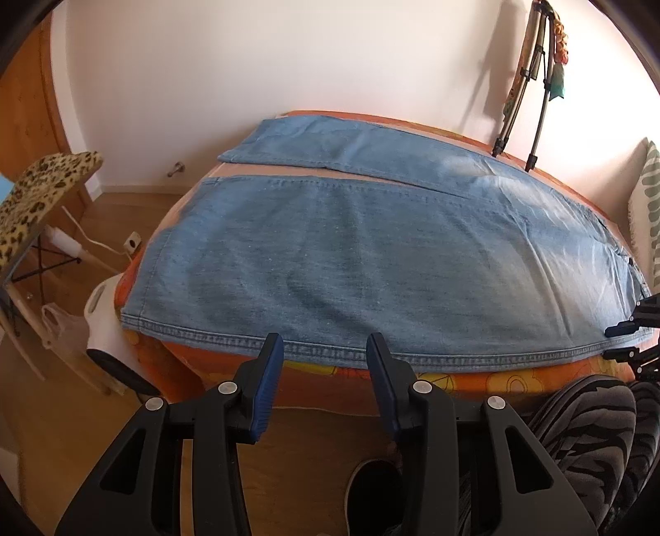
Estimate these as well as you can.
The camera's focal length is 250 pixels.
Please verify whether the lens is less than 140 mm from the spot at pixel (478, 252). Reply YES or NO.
NO.
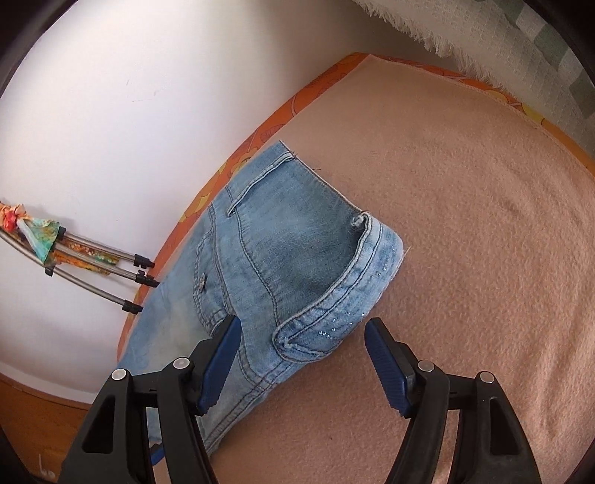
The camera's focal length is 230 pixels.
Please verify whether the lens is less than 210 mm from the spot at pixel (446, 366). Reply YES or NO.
YES.
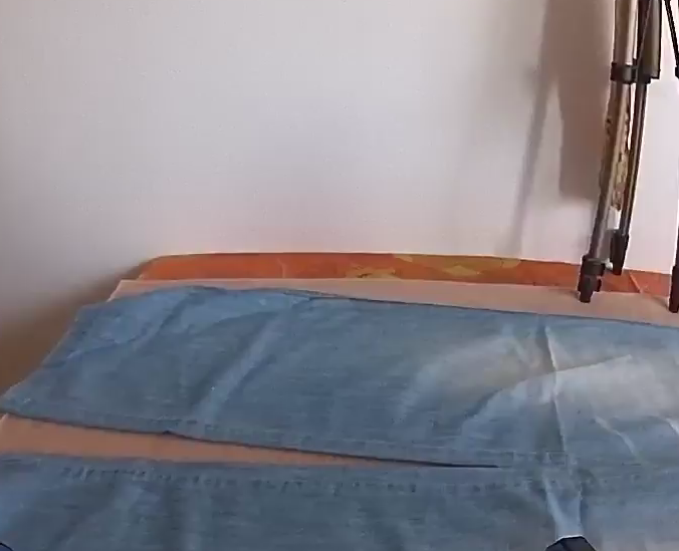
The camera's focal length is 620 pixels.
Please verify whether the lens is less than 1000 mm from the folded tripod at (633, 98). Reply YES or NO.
YES.
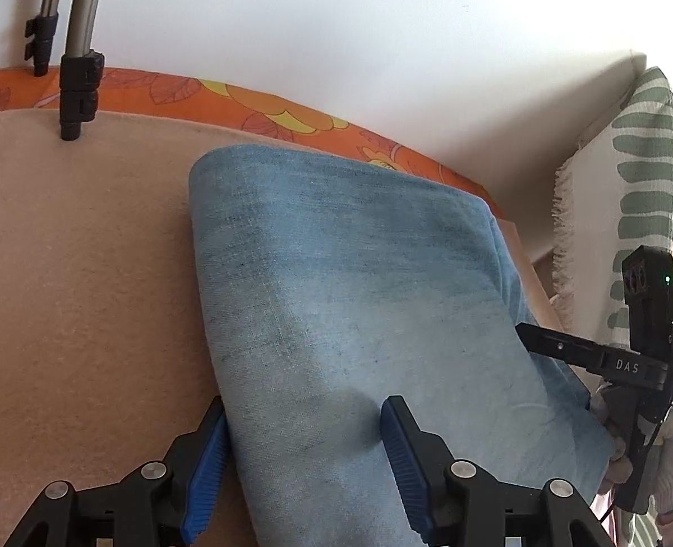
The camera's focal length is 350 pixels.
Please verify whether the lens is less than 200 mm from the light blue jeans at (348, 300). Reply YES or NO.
YES.
